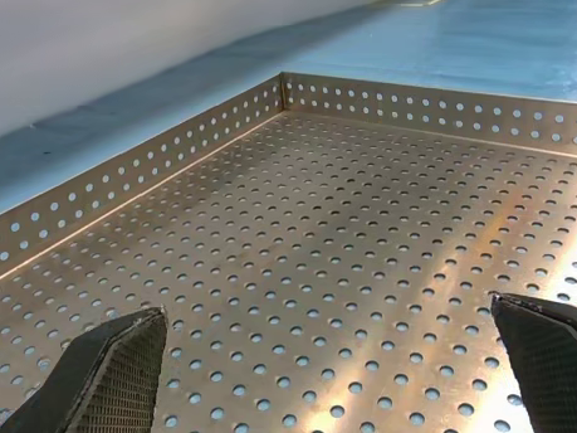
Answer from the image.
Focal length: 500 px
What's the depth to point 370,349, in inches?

~9.7 in

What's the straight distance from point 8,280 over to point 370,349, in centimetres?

~24.5 cm

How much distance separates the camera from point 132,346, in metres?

~0.084 m

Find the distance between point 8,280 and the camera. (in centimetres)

~32.9 cm

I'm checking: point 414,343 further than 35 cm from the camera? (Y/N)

N

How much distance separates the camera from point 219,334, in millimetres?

~266 mm

